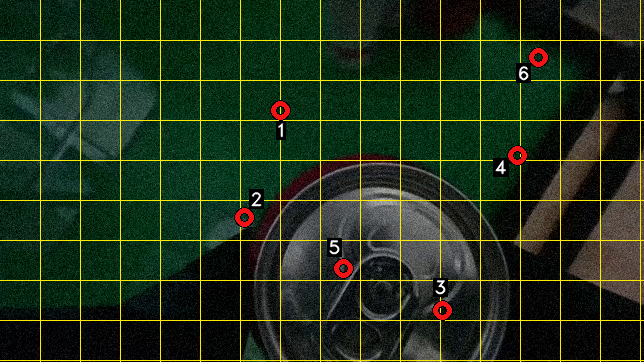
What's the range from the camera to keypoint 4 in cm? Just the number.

32.7

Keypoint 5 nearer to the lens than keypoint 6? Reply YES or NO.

YES

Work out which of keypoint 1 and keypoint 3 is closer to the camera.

keypoint 3

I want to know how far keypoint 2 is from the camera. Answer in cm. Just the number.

34.2

